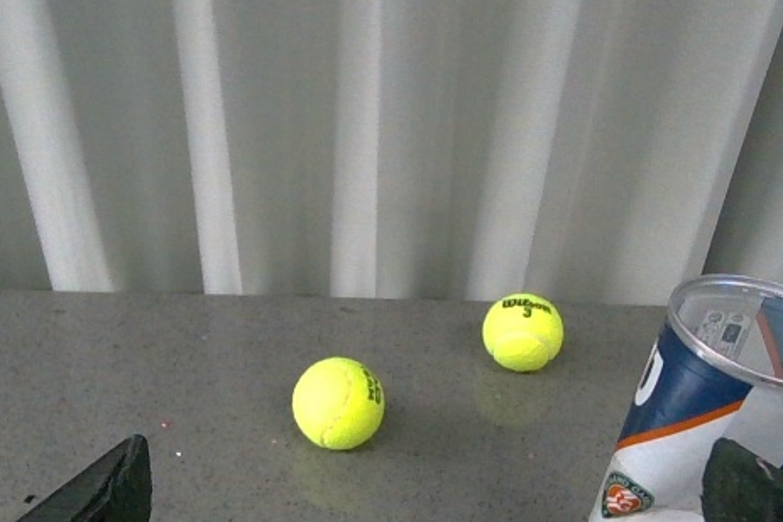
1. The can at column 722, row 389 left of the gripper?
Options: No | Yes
No
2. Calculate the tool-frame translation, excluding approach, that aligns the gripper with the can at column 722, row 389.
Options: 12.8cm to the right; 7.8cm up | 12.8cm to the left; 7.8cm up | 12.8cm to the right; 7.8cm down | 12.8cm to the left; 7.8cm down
12.8cm to the right; 7.8cm down
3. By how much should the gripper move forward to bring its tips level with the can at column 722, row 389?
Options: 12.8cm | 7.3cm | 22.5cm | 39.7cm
12.8cm
